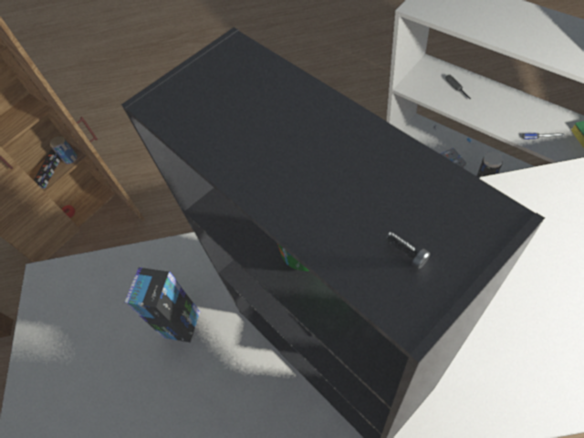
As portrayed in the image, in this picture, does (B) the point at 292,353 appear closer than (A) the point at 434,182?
No

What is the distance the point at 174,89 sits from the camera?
1.665ft

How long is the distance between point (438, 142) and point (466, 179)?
1667 mm

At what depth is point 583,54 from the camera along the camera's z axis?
128.6 centimetres

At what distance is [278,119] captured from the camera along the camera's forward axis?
46.8cm

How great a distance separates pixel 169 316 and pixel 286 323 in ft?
0.800

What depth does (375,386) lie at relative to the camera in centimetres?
52.1

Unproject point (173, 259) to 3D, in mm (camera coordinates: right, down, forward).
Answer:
(-277, 95, 1115)

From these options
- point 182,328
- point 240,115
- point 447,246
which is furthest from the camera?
point 182,328

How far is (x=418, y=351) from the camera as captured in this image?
0.336m

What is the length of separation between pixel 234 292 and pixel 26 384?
0.493 meters

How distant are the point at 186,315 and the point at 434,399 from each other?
0.508 metres

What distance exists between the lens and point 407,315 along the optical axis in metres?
0.351

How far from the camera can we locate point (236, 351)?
38.69 inches

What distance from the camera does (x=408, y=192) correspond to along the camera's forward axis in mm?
406

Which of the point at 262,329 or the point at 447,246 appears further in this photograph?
the point at 262,329

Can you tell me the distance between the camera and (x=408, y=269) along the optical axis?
1.212ft

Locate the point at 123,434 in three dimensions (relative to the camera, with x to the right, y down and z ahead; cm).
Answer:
(-32.6, 41.9, 92.2)

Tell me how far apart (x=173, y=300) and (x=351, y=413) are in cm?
39.5

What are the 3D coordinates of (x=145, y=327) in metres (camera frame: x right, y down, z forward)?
(-0.319, 0.235, 1.034)

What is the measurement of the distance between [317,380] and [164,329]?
0.319m

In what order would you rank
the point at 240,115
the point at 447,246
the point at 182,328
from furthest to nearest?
the point at 182,328
the point at 240,115
the point at 447,246

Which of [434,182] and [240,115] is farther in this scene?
[240,115]
